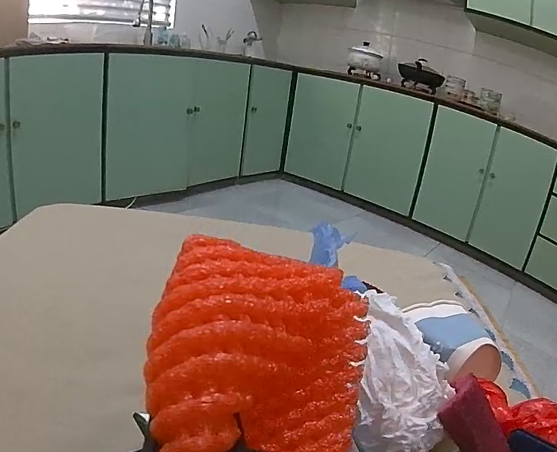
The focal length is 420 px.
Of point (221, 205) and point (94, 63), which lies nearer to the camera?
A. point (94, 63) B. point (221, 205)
A
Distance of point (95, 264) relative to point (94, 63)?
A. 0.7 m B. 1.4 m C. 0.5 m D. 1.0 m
B
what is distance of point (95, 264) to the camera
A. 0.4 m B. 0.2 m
A
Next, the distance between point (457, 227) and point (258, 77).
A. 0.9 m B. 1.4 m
B
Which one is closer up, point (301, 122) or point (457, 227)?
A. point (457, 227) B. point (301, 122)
A
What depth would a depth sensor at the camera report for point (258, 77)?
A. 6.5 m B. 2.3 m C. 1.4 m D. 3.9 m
B
